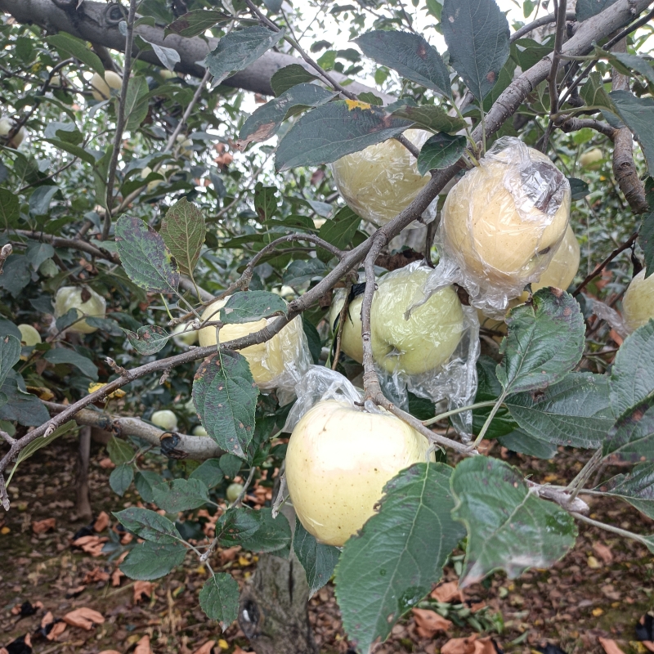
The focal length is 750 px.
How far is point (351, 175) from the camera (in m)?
0.643
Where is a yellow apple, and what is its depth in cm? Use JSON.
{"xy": [345, 465], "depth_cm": 44.1}
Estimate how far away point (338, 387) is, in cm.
54.6
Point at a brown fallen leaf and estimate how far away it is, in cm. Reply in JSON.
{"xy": [83, 618], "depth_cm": 129.3}
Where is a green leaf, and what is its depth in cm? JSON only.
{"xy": [507, 521], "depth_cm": 34.4}
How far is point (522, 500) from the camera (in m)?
0.357
